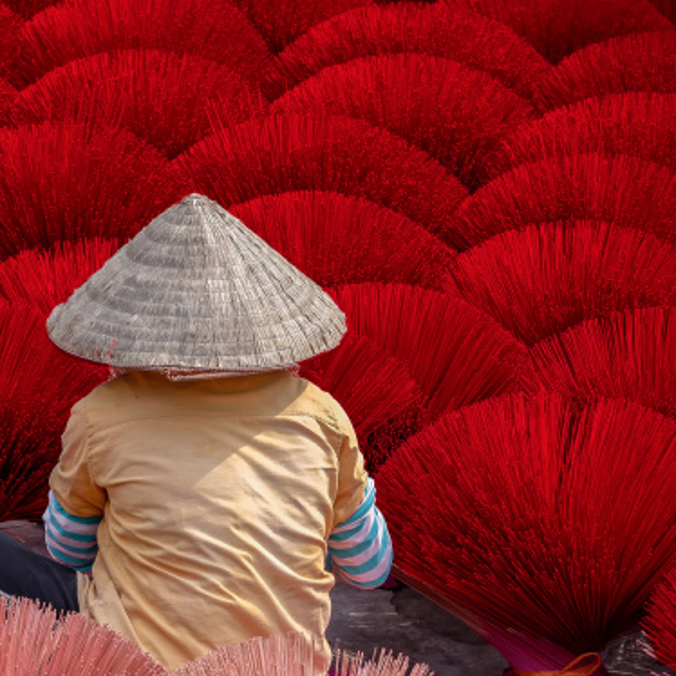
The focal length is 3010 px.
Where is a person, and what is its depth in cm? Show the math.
Location: (190, 456)
Edge pixels: (125, 633), (262, 243)
Apparent size = sqrt((262 - 125)^2 + (633 - 243)^2) = 413 px
True size: about 60.0 cm
Distance = focal length * true size / apparent size = 3010 * 60.0 / 413 = 437.3 cm
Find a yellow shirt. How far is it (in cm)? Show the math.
Location: (210, 508)
Edge pixels: (58, 501), (355, 508)
Apparent size = sqrt((355 - 58)^2 + (508 - 501)^2) = 297 px
True size: about 43.1 cm
Distance = focal length * true size / apparent size = 3010 * 43.1 / 297 = 436.8 cm
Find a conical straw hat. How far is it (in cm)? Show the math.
Location: (196, 300)
Edge pixels: (58, 304), (333, 304)
Apparent size = 333 - 58 = 275 px
True size: about 39.2 cm
Distance = focal length * true size / apparent size = 3010 * 39.2 / 275 = 429.1 cm
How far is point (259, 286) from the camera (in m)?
4.275
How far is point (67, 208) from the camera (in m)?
5.247
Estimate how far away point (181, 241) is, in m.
4.299
